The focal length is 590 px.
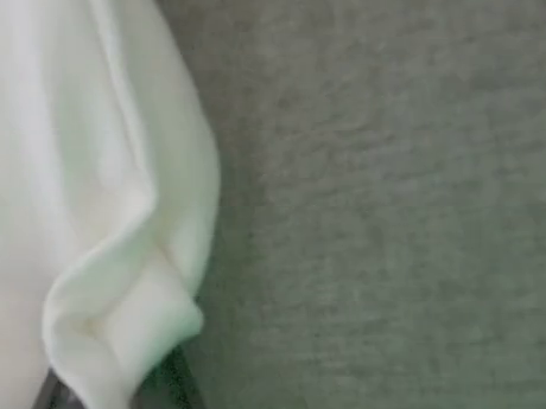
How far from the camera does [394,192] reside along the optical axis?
81mm

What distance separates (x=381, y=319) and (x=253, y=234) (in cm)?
2.0

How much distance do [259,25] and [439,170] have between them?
0.100 ft

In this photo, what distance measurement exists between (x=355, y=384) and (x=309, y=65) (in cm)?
4.3

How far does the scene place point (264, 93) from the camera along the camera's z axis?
8.4 cm

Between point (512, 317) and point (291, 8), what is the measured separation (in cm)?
4.8

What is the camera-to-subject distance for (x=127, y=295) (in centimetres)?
7.9

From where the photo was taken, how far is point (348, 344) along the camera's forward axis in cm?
8.1

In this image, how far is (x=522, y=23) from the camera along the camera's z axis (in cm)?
7.9

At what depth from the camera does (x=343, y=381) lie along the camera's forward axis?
0.267 ft

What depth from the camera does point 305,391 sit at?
8.2 cm

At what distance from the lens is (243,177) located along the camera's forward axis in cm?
8.4

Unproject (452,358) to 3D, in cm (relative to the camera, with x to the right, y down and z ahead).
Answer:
(2.2, 1.9, 8.0)

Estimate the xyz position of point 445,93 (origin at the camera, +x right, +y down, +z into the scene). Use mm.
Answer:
(20, -13, 80)

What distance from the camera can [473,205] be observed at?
8.0 cm

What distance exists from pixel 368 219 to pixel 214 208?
2.0cm

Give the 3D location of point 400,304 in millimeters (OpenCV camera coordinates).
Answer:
(16, 13, 81)
